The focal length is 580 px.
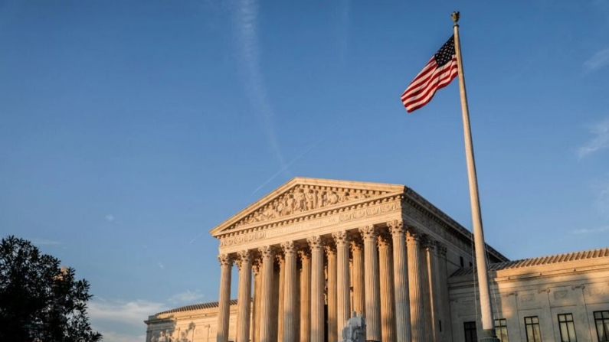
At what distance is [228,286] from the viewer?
53.7m

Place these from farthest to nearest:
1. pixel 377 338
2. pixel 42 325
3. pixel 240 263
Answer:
pixel 240 263
pixel 377 338
pixel 42 325

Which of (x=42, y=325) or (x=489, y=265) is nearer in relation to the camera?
(x=42, y=325)

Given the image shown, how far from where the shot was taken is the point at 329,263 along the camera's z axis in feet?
166

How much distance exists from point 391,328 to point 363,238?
714 centimetres

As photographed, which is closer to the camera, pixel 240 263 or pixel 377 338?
pixel 377 338

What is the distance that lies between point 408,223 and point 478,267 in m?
23.1

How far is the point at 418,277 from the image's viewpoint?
44344 mm

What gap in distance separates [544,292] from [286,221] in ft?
70.4

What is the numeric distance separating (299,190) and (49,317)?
26.4 meters

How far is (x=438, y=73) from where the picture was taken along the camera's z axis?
84.9 ft

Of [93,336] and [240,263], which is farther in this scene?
[240,263]

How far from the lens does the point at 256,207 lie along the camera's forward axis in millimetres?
52719

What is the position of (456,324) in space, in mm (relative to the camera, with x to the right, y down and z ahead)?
(12428, 12616, 47781)

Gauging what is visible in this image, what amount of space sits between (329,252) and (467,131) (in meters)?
28.8

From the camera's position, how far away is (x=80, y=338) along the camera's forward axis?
28.5m

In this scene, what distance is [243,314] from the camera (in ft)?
167

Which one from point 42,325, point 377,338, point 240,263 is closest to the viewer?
point 42,325

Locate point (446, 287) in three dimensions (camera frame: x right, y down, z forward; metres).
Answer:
(11.97, 9.78, 49.00)

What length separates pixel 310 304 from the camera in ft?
163

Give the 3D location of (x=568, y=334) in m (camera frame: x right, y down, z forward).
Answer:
(19.66, 12.19, 43.38)

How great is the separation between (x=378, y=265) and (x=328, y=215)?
232 inches

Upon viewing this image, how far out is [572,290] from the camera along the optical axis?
144 ft
